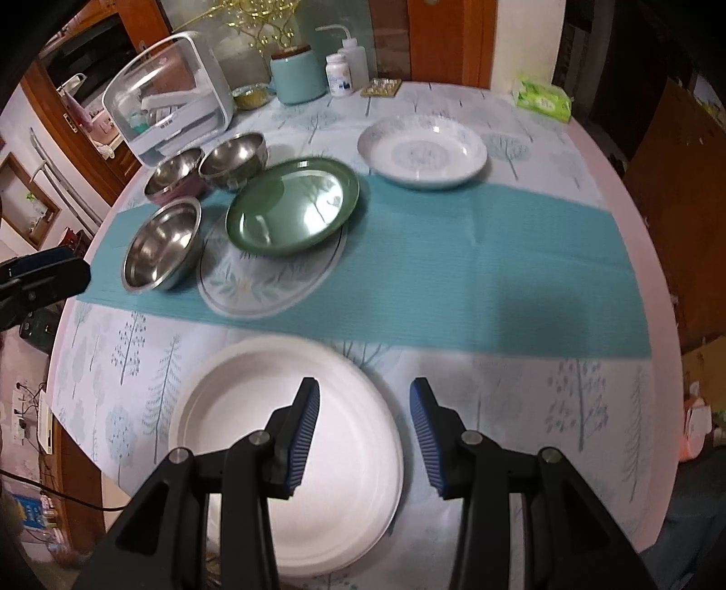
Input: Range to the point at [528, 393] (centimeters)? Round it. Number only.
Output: 21
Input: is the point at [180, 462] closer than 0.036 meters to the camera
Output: no
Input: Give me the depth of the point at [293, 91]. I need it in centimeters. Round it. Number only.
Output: 44
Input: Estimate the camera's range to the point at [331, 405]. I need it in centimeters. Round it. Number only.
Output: 23
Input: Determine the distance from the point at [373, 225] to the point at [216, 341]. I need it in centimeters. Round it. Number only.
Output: 21
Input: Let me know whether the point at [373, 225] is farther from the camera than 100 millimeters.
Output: yes
